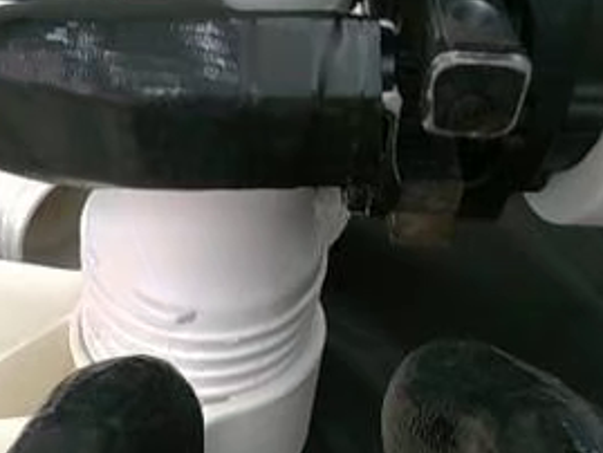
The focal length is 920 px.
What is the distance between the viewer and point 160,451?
0.265 feet

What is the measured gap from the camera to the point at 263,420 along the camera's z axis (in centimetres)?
16.5

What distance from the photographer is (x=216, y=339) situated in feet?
0.52

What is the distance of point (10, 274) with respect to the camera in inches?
7.18

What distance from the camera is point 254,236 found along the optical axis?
0.15 metres

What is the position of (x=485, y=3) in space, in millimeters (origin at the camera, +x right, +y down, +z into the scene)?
(22, -26, 114)

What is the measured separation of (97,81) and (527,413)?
6.9 cm

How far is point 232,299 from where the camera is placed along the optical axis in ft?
0.51

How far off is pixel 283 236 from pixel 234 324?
0.02 m

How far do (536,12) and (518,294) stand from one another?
114 mm

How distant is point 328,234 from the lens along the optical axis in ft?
0.55

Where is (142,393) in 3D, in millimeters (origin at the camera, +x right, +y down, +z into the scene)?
(-15, 16, 85)

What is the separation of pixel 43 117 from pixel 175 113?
0.02 m

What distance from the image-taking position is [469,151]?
0.423 feet

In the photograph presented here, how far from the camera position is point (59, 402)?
8.0cm

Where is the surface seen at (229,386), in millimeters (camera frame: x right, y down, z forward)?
(-13, 29, 163)

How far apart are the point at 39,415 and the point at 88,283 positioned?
0.298ft
